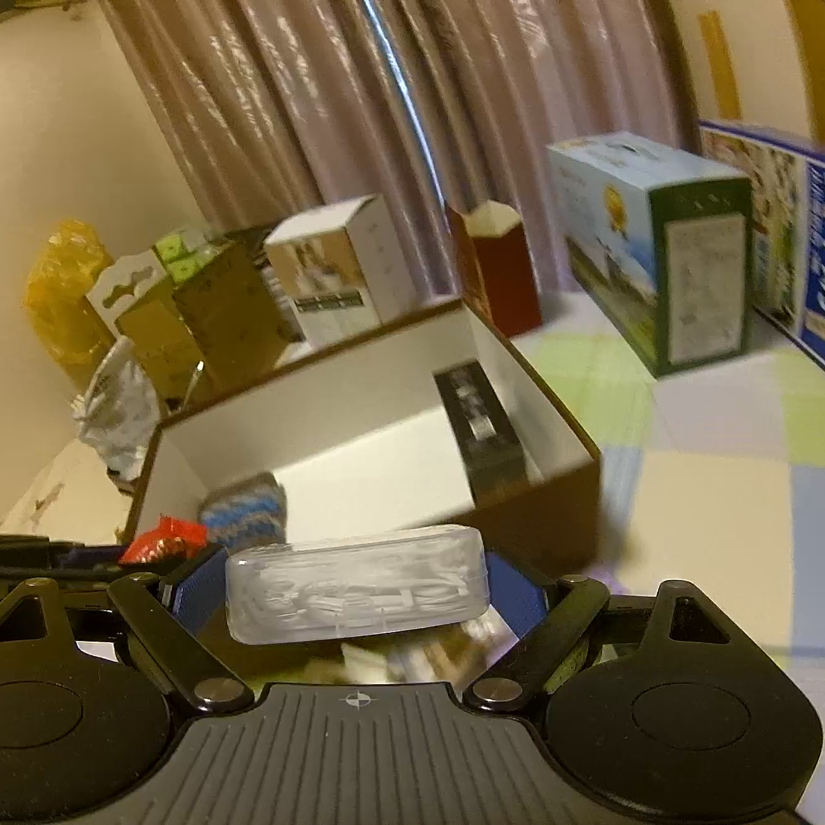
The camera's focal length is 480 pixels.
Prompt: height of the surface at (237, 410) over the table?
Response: Around 3.7 inches

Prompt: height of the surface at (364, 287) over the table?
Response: Around 3.7 inches

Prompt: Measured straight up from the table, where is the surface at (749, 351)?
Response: Around 0.0 inches

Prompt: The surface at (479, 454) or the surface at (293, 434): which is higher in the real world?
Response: The surface at (479, 454)

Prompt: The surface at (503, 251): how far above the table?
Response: Around 4.5 inches

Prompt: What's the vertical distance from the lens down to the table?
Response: Around 12.6 inches

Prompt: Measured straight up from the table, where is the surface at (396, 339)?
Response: Around 3.9 inches

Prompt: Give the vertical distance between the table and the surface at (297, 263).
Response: Around 5.8 inches

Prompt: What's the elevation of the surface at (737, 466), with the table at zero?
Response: Around 0.0 inches

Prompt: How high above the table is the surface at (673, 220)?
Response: Around 6.7 inches

